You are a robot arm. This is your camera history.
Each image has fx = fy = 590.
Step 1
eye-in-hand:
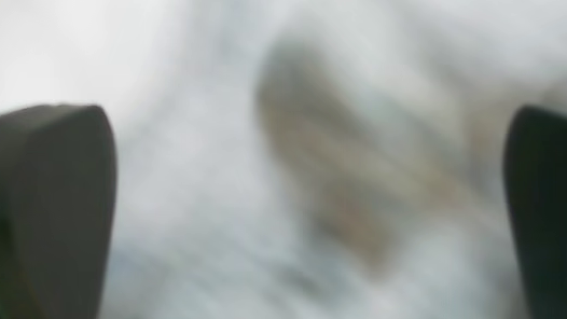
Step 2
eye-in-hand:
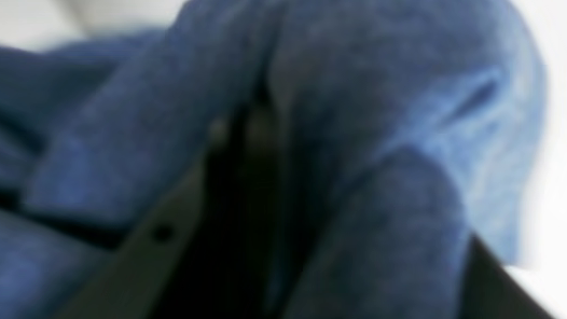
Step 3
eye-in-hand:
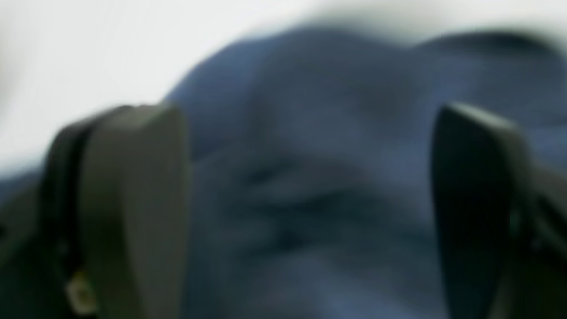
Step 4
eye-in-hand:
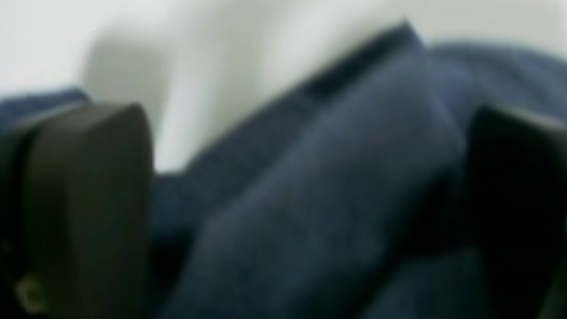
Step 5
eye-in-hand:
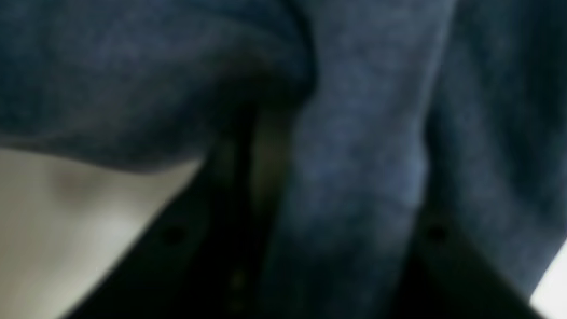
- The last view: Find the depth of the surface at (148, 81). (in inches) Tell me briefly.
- Around 5.0 inches.
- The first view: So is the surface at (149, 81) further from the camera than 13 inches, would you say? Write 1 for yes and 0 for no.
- 0
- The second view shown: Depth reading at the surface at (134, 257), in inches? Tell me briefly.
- I'd estimate 3.2 inches.
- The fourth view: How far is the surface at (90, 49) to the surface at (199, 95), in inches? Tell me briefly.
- I get 1.5 inches.
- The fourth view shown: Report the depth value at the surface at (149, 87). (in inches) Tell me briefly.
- Roughly 7.8 inches from the viewpoint.
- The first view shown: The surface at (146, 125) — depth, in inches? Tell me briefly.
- It's roughly 9.7 inches from the lens.
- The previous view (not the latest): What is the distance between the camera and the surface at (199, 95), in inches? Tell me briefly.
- Somewhere near 7.9 inches.
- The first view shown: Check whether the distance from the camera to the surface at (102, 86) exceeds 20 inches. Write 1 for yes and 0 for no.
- 0
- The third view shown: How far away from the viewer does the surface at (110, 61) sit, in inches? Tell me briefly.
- Estimated at 11.2 inches.
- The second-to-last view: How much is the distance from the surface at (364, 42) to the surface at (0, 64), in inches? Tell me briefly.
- Straight line: 4.8 inches.
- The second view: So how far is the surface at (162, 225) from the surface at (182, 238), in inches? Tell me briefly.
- approx 0.2 inches
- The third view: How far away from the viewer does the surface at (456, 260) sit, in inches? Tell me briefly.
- I'd estimate 3.9 inches.
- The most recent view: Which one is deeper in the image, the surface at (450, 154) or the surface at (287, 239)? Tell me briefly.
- I'd go with the surface at (450, 154).
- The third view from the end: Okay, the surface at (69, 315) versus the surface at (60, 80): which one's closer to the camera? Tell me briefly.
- The surface at (69, 315), by the look of it.
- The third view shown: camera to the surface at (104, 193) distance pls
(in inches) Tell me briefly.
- Maybe 3.3 inches.
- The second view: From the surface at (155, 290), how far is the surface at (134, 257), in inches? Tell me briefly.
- Around 0.4 inches.
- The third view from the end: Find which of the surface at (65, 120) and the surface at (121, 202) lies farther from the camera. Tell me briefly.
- That's the surface at (65, 120).
